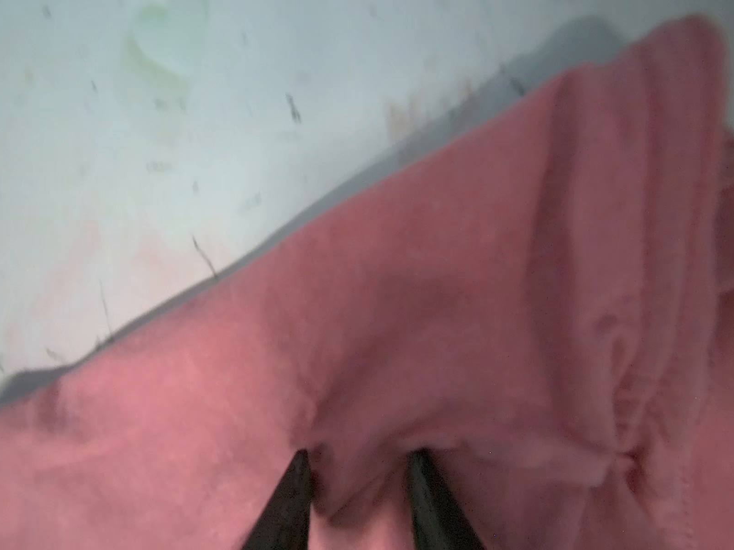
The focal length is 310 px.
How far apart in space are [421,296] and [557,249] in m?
0.039

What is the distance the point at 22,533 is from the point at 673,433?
0.720ft

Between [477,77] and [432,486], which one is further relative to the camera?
[477,77]

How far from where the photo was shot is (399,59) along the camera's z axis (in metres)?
0.101

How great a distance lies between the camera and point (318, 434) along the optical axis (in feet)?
0.315

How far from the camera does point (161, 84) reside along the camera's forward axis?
4.51 inches

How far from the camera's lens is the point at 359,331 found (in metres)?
0.099

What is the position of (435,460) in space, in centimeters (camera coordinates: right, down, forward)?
(2.0, 5.2, 9.1)

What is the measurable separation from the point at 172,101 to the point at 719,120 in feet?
0.530

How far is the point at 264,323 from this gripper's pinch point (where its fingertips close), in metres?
0.049

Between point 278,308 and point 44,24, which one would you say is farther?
point 44,24

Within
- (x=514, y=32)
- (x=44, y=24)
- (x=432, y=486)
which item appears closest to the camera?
(x=432, y=486)

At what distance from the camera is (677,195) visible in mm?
80

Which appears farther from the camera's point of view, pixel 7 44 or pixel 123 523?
pixel 7 44

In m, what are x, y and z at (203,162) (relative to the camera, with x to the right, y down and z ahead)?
(-0.059, -0.038, 0.111)

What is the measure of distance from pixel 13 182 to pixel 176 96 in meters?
0.084

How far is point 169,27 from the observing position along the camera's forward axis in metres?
0.115

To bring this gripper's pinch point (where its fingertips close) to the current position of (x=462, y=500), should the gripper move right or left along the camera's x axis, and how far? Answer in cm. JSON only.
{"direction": "right", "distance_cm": 3.2}

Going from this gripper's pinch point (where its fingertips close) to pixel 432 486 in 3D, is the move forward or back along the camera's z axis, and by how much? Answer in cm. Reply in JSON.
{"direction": "back", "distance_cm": 1.8}

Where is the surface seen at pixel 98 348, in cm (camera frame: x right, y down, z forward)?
(-10.6, 2.7, 11.6)

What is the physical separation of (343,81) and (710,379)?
0.426 ft

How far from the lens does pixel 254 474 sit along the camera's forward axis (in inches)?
3.87

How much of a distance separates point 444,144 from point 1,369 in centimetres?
19.7

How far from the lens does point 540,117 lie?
8.9 centimetres

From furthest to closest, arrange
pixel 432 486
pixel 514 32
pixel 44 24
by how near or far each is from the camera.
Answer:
1. pixel 44 24
2. pixel 514 32
3. pixel 432 486

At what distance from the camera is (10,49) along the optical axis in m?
0.127

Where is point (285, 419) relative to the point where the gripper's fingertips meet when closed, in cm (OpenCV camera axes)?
(-2.2, -0.9, 0.7)
